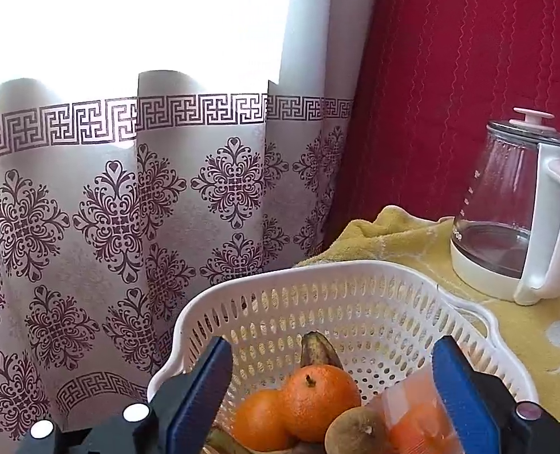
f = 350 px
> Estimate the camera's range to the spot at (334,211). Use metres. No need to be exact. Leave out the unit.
0.96
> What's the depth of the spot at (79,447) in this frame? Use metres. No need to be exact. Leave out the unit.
0.06
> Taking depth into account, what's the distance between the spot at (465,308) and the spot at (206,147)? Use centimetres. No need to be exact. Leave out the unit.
46
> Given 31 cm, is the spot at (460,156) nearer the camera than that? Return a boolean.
false
